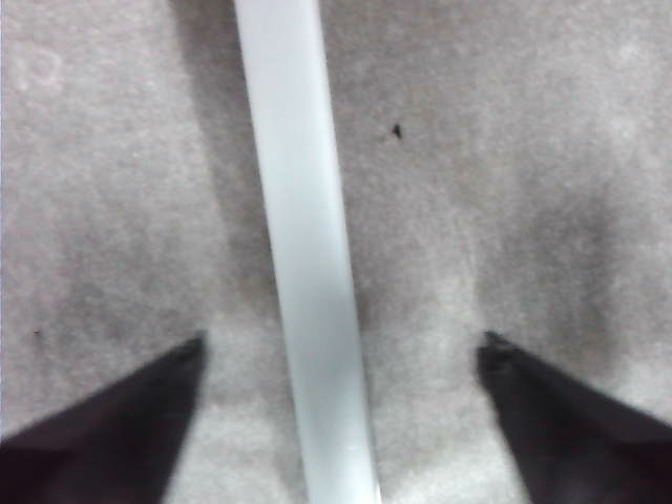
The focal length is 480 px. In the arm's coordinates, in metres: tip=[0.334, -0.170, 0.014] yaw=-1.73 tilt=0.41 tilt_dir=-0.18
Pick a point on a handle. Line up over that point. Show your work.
Handle: pixel (312, 315)
Spot straight below the gripper: (343, 349)
Error right in the image ~ -0.008 m
Error up in the image ~ 0.010 m
Image right, in the arm's axes = (cos(yaw), sin(yaw)) = (cos(-1.73), sin(-1.73)) = (-0.159, -0.987)
Image up, in the arm's axes = (-sin(yaw), cos(yaw)) = (0.987, -0.159)
Move = error right * image right + error up * image up = -0.008 * (-0.159, -0.987) + 0.010 * (0.987, -0.159) = (0.011, 0.006) m
New position = tip + move = (0.334, -0.170) + (0.011, 0.006) = (0.345, -0.164) m
Length of the move = sqrt(0.011**2 + 0.006**2) = 0.013 m
Lined up to begin with (within 0.02 m)? 0.013 < 0.02, so yes
